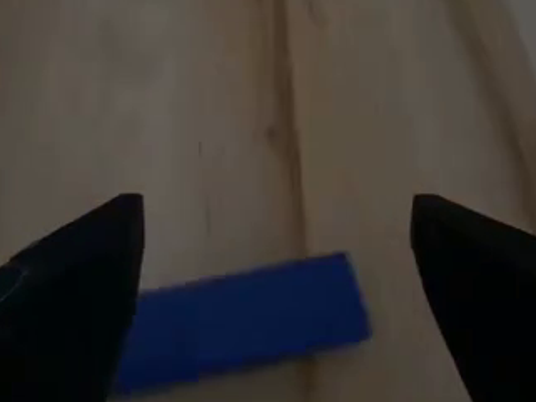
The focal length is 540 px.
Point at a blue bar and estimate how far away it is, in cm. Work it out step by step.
Position in the image: (242, 319)
Edge pixels: (221, 276), (244, 370)
Size in the image = sqrt((244 - 221)**2 + (370 - 276)**2) = 97 px
Real size ~ 2.6 cm
Depth = focal length * real size / size in the image = 540 * 2.6 / 97 = 14.5 cm
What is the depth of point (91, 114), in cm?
20.1
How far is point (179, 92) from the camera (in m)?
0.206
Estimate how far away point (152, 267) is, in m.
0.173
